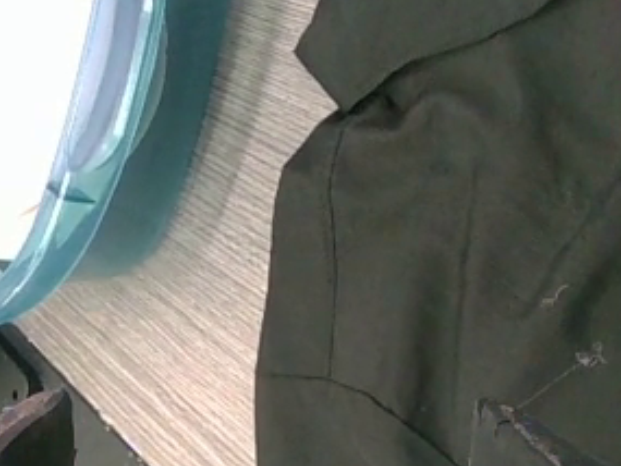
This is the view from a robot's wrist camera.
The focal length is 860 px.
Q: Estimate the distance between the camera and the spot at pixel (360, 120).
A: 32.0 centimeters
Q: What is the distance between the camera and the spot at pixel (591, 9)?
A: 27.7 centimeters
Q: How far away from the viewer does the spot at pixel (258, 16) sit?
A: 38.8 centimeters
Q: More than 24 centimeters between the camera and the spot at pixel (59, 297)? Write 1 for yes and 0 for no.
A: 1
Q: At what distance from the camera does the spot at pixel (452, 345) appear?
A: 29.7 centimeters
